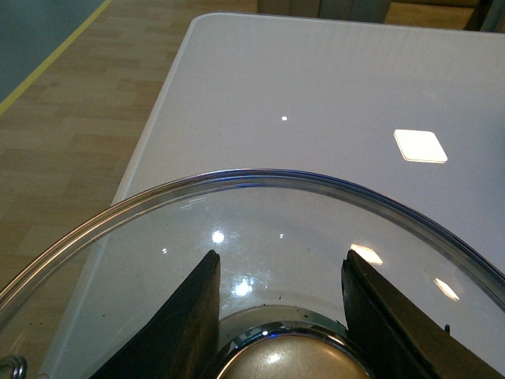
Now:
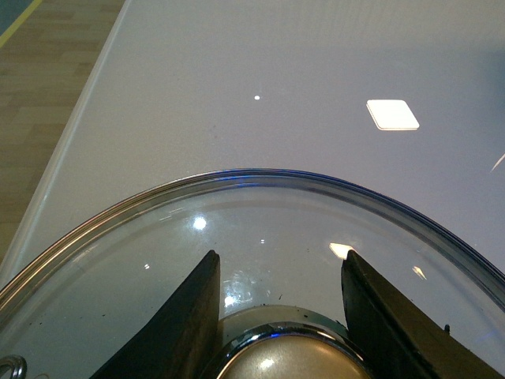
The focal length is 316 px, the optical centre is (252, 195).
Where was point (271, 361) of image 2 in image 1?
moved
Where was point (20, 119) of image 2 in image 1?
[64, 128]
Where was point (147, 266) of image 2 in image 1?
hidden
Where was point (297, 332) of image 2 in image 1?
on the gripper
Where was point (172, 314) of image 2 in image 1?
on the gripper
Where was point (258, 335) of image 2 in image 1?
moved
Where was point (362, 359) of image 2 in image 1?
on the gripper
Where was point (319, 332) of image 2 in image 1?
on the gripper
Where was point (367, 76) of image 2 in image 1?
[396, 107]
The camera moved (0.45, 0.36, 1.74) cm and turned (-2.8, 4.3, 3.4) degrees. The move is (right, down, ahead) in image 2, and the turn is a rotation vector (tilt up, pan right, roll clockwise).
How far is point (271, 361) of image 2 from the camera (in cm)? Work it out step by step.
Match in image 1: it moved, so can't triangulate
Depth by eye ≈ 7.1 cm
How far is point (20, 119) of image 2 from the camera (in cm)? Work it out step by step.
Match in image 1: (64, 128)
Lens distortion: small
With the camera's turn undone = (64, 128) rotated by (2.8, -4.3, -3.4) degrees = (24, 121)
Shift in x = 24 - 20 = 4 px, too small to triangulate
Depth by eye ≈ 133.9 cm
